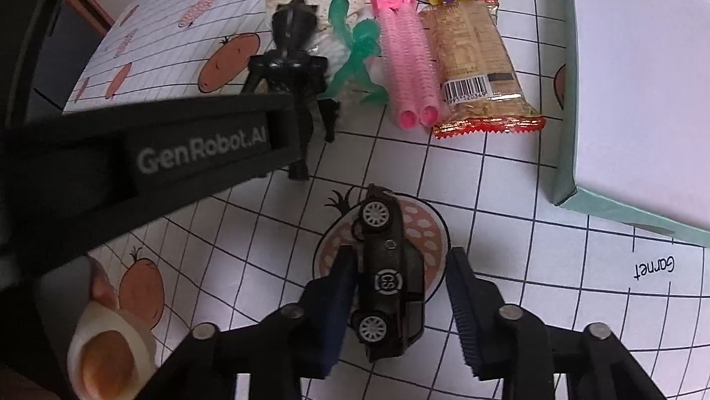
Does the black toy car measure less than 60 mm from side to side? Yes or no?
Yes.

The figurine @ (x=287, y=67) or the black toy car: which one is nearer the camera?
The black toy car.

Work out how far the figurine @ (x=287, y=67) is from the black toy car @ (x=388, y=320).
123 mm.

